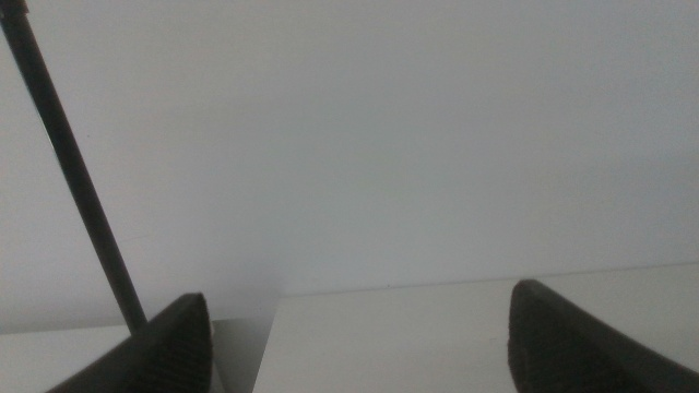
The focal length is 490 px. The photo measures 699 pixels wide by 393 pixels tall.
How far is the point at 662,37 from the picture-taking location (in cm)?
56.5

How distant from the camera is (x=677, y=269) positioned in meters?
0.669

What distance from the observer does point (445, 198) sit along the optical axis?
0.652 m

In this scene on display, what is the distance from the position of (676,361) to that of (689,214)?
22.8cm

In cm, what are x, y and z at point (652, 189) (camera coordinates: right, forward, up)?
(39.1, 64.1, 0.9)

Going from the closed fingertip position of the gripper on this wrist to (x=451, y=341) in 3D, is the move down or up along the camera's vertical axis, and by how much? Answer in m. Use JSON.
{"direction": "down", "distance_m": 0.145}

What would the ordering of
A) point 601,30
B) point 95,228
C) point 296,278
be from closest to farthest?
point 95,228, point 601,30, point 296,278

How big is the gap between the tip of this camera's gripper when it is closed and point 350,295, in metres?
0.623

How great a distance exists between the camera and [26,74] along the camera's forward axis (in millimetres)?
399

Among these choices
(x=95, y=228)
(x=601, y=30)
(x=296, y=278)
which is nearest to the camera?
(x=95, y=228)

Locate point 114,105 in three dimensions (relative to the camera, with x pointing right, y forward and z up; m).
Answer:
(-0.290, 0.615, 0.113)

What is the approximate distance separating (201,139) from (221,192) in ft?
0.252

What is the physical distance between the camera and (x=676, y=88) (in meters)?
0.588

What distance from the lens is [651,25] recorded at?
1.835ft

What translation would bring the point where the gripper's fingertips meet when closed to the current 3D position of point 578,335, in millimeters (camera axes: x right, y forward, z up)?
(37, -31, 6)

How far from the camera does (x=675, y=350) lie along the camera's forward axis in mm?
531

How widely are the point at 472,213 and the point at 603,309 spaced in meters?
0.197

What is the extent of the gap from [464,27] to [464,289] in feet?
1.151

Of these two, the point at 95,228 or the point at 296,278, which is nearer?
the point at 95,228

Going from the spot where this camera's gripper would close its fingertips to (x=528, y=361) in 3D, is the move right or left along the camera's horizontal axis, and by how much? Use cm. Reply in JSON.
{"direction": "right", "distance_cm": 3.5}

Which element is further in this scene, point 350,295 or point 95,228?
point 350,295

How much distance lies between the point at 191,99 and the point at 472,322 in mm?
448

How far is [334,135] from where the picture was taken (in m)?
0.621

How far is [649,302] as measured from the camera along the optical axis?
61.5cm

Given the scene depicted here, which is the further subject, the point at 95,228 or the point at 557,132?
the point at 557,132

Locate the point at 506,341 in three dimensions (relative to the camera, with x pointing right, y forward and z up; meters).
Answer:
(0.186, 0.588, -0.171)

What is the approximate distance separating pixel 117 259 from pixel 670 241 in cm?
67.9
